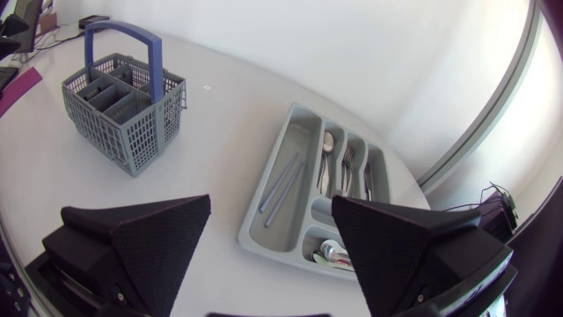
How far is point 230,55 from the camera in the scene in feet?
2.350

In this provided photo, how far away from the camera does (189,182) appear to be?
1.012 ft

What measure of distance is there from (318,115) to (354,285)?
15.16 inches

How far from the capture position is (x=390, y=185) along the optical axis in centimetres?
40.3

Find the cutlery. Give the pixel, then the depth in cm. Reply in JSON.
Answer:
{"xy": [347, 167], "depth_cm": 46.5}

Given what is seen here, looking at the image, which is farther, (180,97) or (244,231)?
(180,97)

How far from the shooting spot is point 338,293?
0.252 m

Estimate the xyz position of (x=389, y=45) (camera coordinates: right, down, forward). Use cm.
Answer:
(39.5, -35.2, 53.4)

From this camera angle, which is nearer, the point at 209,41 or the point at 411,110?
the point at 411,110

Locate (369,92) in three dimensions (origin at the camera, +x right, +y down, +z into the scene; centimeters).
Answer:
(35.9, -20.7, 66.6)

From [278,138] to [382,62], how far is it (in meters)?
0.509

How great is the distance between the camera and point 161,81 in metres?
0.226

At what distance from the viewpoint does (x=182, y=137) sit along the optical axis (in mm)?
366

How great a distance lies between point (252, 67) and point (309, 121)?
34.9cm

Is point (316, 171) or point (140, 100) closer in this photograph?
point (140, 100)

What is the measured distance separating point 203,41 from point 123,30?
23.56 inches

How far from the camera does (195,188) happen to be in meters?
0.306

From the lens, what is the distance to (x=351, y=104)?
2.347 ft
